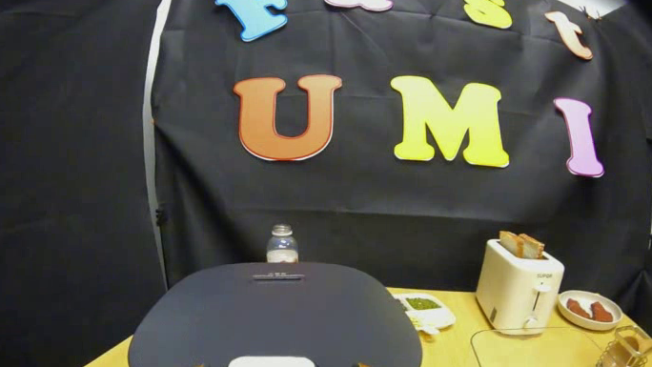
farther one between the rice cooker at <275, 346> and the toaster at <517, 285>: the toaster
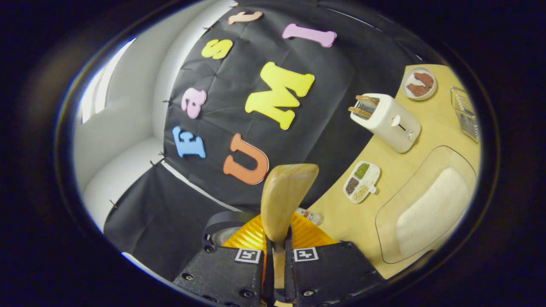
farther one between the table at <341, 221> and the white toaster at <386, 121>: the table
